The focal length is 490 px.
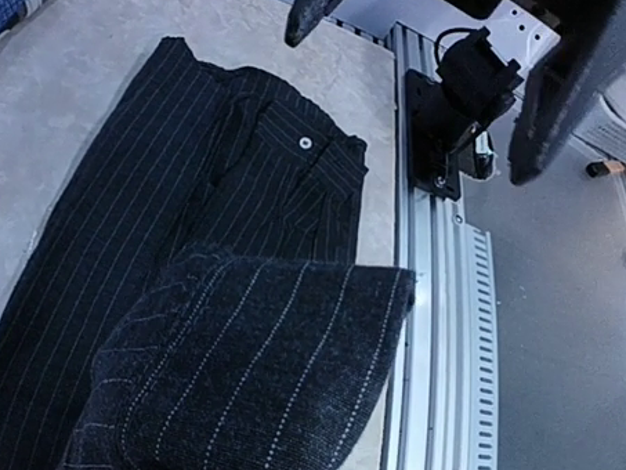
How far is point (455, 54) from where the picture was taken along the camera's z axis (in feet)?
1.553

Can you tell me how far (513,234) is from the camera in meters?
0.572

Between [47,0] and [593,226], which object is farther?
[593,226]

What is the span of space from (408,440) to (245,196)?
248 millimetres

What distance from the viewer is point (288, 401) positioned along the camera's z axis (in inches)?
3.20

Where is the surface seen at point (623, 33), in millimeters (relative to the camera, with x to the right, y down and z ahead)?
(87, -55, 109)

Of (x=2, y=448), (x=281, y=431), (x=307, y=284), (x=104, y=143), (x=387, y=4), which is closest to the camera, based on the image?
(x=281, y=431)

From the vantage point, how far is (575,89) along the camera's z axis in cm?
11.2

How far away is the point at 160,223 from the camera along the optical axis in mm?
362

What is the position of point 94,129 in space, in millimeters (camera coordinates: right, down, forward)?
(-189, -93, 388)

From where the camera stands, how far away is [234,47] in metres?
0.512

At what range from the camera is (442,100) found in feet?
1.745

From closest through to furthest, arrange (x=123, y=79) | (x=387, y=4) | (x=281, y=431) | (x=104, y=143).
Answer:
(x=281, y=431)
(x=104, y=143)
(x=123, y=79)
(x=387, y=4)

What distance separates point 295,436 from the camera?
7.7 cm

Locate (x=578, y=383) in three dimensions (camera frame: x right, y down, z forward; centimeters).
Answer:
(32.2, 17.6, 51.1)

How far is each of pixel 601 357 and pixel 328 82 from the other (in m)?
0.495

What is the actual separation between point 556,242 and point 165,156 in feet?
1.681

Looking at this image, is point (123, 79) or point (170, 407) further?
point (123, 79)

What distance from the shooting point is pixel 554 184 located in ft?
2.239

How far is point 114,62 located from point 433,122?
1.168 ft

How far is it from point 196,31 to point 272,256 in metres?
0.282

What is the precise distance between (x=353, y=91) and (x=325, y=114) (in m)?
0.086

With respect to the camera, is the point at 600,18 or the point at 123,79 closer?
the point at 600,18
